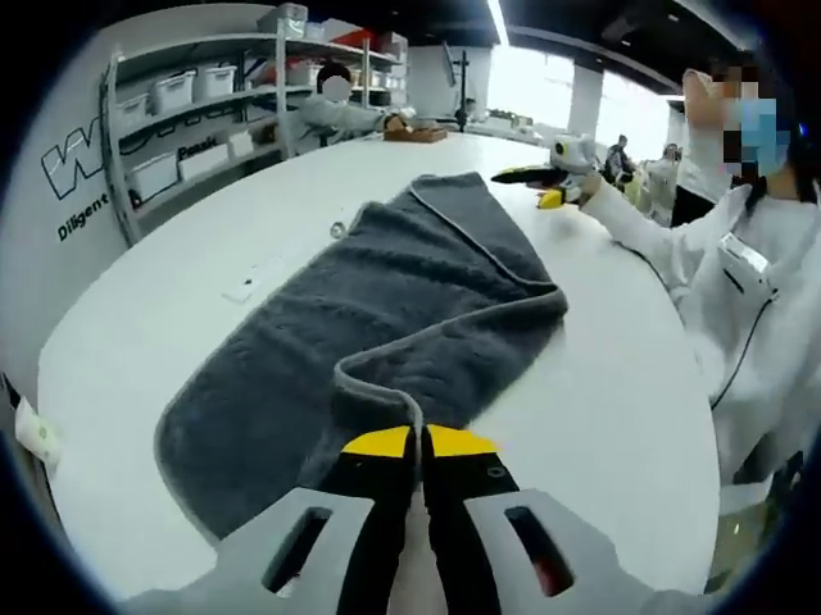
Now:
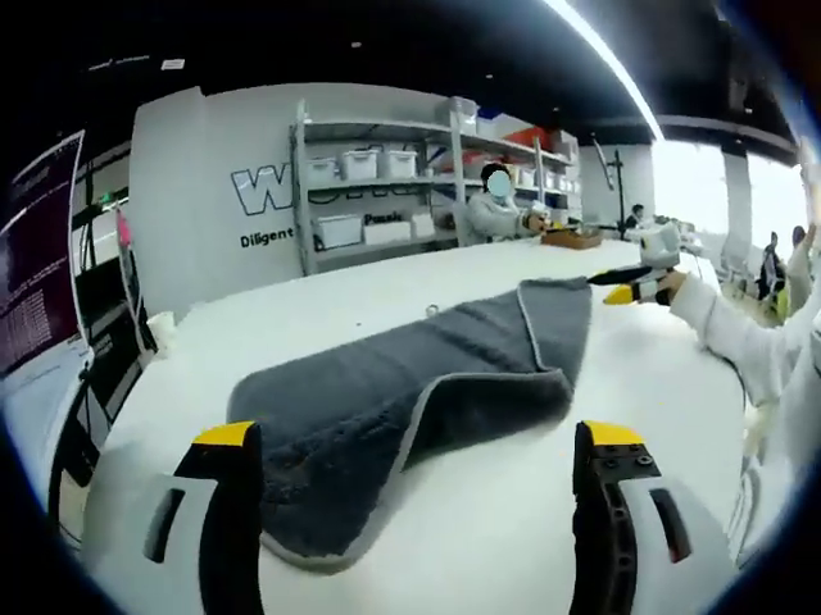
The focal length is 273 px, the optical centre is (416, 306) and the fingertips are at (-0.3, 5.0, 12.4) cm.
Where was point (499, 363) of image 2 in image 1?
[475, 283]
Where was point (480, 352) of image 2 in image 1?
[450, 275]
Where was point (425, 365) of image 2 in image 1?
[396, 308]
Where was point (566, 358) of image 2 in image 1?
[534, 268]
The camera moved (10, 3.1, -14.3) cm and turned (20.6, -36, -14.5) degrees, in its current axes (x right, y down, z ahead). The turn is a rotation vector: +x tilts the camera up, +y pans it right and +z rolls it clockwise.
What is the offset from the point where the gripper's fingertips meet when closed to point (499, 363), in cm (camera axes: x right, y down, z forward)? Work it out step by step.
Same point in image 1: (475, 283)
Lens distortion: small
With the camera's turn undone = (475, 283) rotated by (-20.6, 36, 14.5) degrees = (724, 456)
Disparity in x = 724 - 499 = 225 px
Pixels from centre = 724 - 416 = 308 px
Depth = (focal length · move right - pixels from centre · move ahead) / disparity = (273 · 10 - 308 · (-14.3)) / 225 = (2730 - (-4404.4)) / 225 = 7134.4 / 225 = 31.7 cm
Right of the camera ≈ 10.2 cm
Down from the camera ≈ 6.9 cm
Offset = (right, down, depth) - fingertips = (10.2, 6.9, 31.7) - (-0.3, 5.0, 12.4) = (10.5, 1.9, 19.3) cm
Between the fingers? no
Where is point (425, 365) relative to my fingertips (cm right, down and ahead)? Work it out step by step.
Same point in image 1: (396, 308)
Lens distortion: small
With the camera's turn undone = (396, 308) rotated by (-20.6, 36, 14.5) degrees = (576, 443)
Disparity in x = 576 - 425 = 151 px
Pixels from centre = 576 - 416 = 160 px
Depth = (focal length · move right - pixels from centre · move ahead) / disparity = (273 · 10 - 160 · (-14.3)) / 151 = (2730 - (-2288)) / 151 = 5018 / 151 = 33.2 cm
Right of the camera ≈ 1.1 cm
Down from the camera ≈ 7.4 cm
Offset = (right, down, depth) - fingertips = (1.1, 7.4, 33.2) - (-0.3, 5.0, 12.4) = (1.4, 2.4, 20.8) cm
Between the fingers? no
